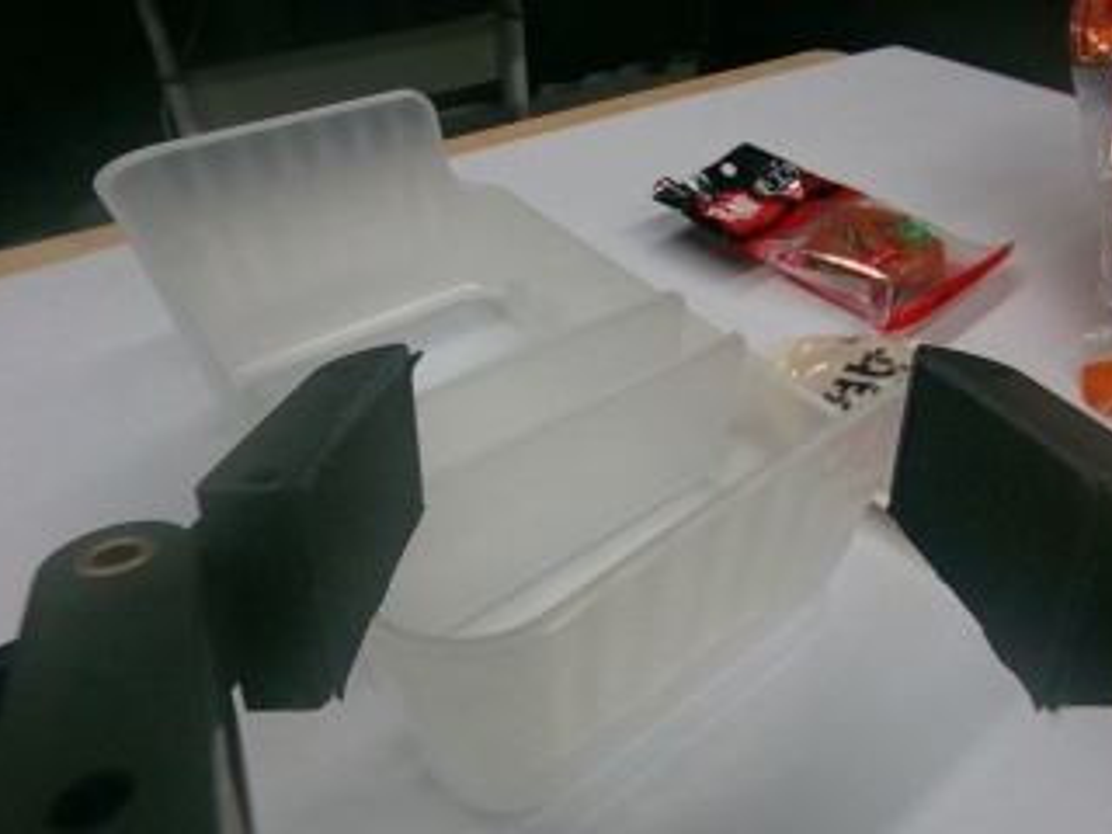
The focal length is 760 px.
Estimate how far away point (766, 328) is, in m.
0.334
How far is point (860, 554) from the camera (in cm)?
24.1
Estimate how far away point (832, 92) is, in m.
0.573
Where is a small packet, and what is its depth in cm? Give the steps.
Pixel: (842, 244)
Opposite edges: (665, 179), (957, 291)
Apparent size = sqrt((957 - 665)**2 + (291 - 179)**2) = 313 px
Actual size ~ 15.2 cm
Distance from the camera = focal length * actual size / apparent size = 760 * 15.2 / 313 = 36.9 cm
